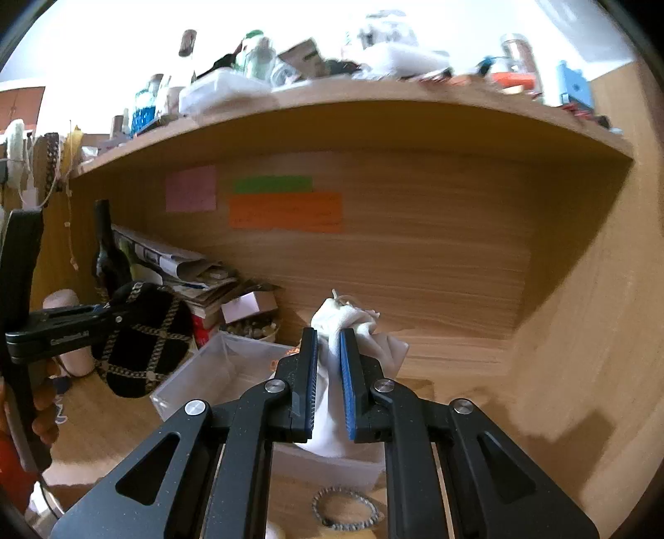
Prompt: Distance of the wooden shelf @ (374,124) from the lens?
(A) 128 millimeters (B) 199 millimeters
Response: (B) 199 millimeters

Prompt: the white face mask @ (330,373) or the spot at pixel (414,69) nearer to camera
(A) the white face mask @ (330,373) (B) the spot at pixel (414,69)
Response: (A) the white face mask @ (330,373)

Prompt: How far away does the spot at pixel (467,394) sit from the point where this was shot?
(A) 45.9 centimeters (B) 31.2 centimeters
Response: (B) 31.2 centimeters

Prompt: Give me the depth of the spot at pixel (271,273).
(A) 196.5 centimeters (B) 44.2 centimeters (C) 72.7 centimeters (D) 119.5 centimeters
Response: (B) 44.2 centimeters

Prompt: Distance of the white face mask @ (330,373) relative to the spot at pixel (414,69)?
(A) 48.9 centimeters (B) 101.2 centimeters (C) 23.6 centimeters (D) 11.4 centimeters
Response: (C) 23.6 centimeters

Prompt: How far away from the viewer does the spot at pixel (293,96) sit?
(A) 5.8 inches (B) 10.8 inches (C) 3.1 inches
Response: (A) 5.8 inches

